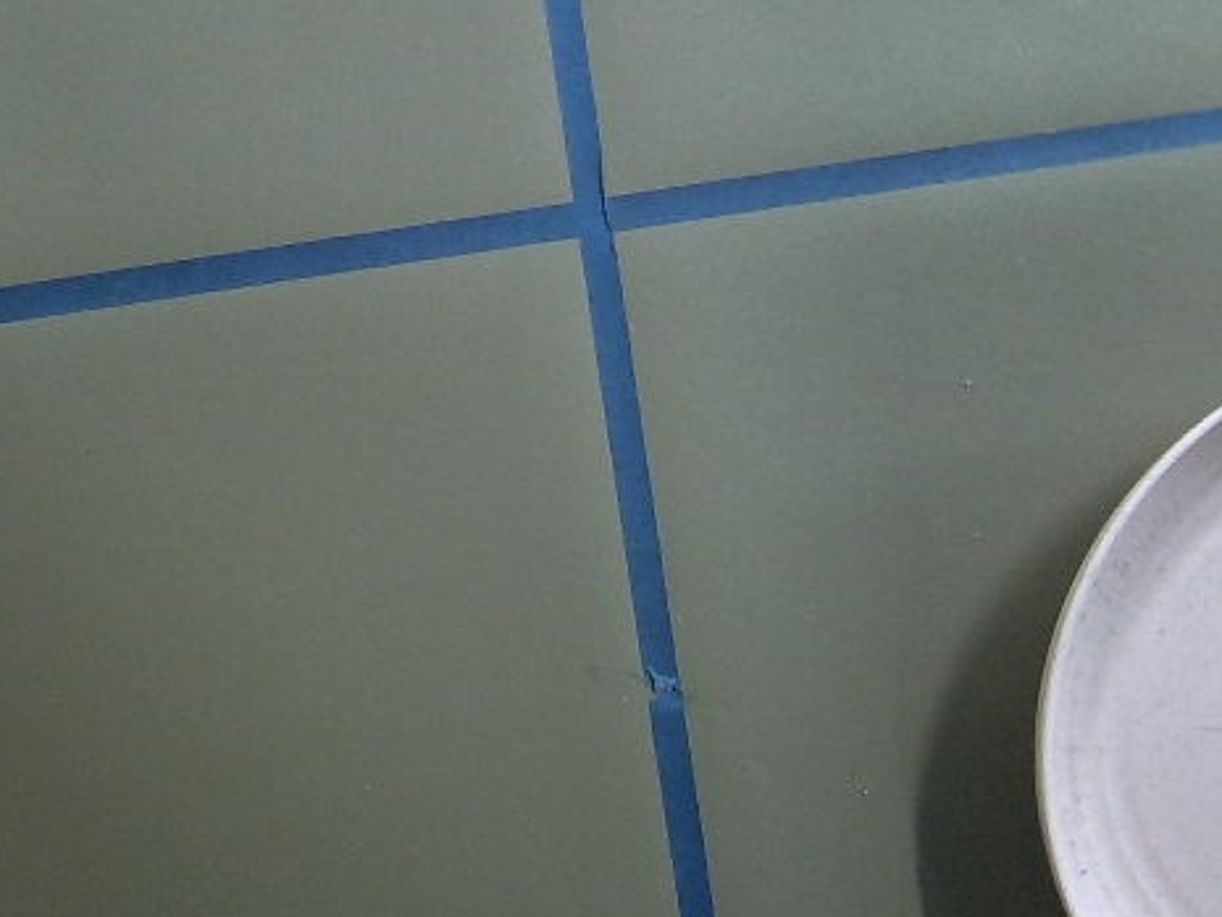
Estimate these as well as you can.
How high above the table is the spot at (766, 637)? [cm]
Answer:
~0.0 cm
